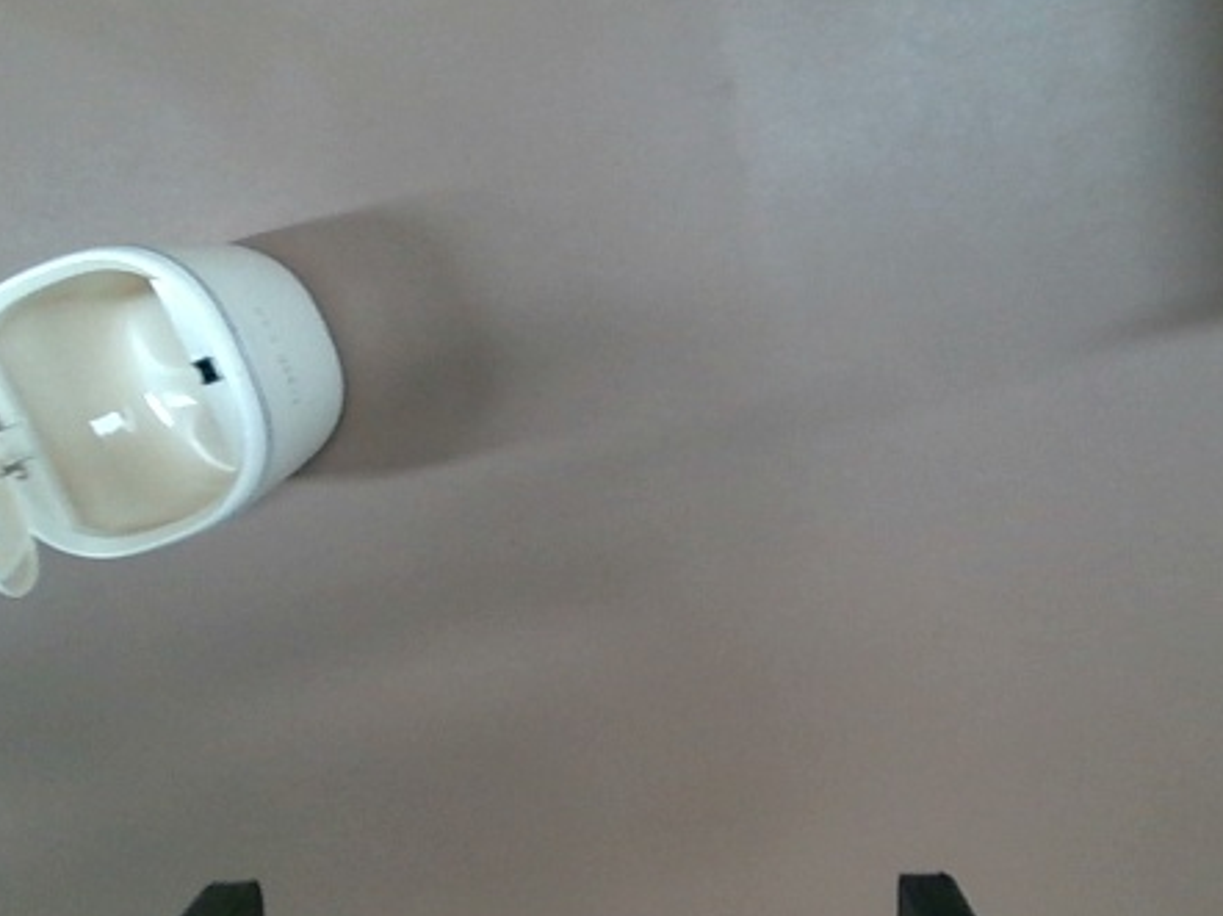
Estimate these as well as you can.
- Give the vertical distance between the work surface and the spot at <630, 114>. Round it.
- Roughly 0.00 m
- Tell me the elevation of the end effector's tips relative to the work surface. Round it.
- Roughly 0.44 m
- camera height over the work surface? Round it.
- Roughly 0.57 m
